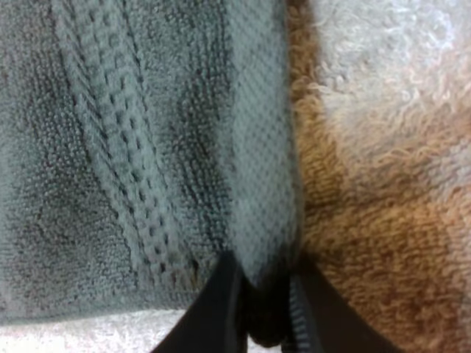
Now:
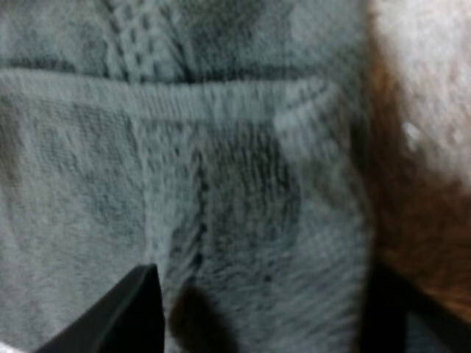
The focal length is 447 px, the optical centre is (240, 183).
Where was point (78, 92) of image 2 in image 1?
out of view
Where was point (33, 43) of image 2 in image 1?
out of view
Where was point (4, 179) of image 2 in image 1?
out of view
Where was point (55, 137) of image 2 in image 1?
out of view
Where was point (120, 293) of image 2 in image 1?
on the gripper
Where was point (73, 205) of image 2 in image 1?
out of view
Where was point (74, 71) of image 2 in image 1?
out of view
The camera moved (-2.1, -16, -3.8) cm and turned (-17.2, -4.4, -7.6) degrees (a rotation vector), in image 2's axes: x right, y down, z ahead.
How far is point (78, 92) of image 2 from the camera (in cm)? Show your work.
In image 1: out of view, so can't triangulate
Depth by eye: about 13.5 cm
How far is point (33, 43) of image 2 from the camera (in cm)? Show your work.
In image 1: out of view, so can't triangulate
Depth by eye: about 13.9 cm
